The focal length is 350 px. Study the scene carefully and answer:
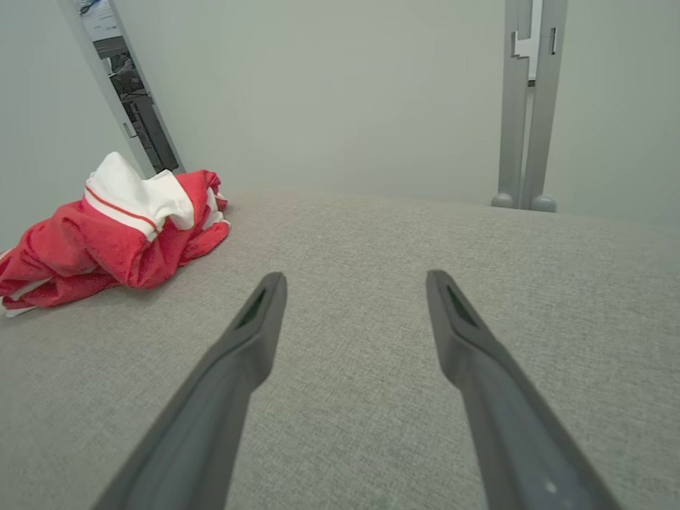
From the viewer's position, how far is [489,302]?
0.232 meters

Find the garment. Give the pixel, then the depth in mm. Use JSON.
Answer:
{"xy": [103, 234], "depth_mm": 298}

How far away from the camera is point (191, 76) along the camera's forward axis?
0.879 metres

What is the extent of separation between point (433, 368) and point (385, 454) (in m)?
0.054

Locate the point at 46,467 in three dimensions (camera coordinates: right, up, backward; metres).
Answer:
(-0.181, -0.131, -0.209)

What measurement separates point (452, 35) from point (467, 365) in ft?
2.010

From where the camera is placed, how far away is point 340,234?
0.351 metres

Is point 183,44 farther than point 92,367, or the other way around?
point 183,44

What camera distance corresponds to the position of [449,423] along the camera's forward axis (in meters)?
0.172

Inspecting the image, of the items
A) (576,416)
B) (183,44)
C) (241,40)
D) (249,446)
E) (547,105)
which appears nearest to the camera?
(576,416)

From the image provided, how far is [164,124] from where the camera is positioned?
3.431 feet

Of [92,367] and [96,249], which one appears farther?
[96,249]

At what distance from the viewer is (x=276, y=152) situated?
0.873m

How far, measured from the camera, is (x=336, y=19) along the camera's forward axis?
62.1cm

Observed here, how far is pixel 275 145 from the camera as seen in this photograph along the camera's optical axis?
2.828 ft

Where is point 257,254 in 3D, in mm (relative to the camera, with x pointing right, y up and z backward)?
(-81, 0, -350)

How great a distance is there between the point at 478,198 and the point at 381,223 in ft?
1.259

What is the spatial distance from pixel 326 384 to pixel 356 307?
0.065 metres
